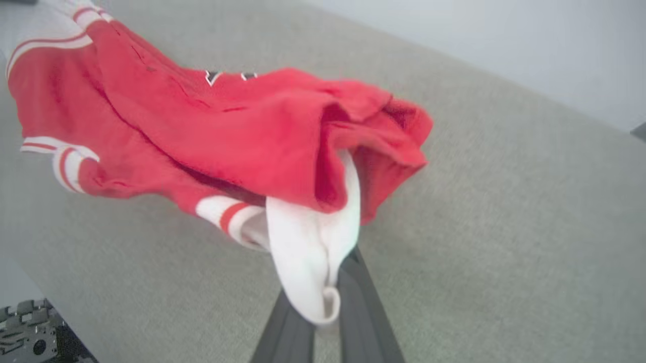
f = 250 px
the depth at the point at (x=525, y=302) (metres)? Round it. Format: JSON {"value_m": 0.19}
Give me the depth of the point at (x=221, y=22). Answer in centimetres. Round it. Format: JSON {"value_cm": 37}
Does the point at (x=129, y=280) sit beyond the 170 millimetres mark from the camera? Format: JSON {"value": true}
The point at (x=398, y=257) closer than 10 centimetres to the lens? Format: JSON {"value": false}
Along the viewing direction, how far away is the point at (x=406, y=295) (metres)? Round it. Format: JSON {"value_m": 0.20}
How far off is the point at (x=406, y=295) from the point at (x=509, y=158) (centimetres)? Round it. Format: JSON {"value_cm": 17}
